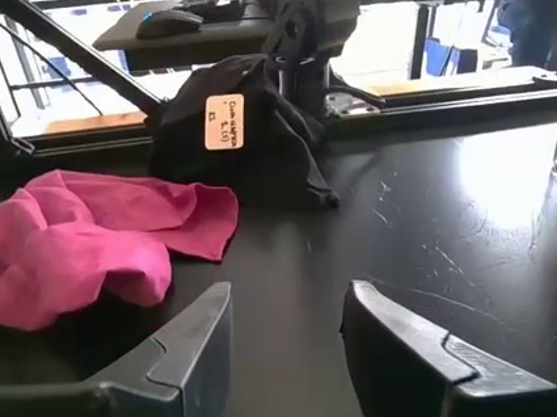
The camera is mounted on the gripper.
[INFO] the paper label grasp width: 35 mm.
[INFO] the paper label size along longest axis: 50 mm.
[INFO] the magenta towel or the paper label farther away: The paper label.
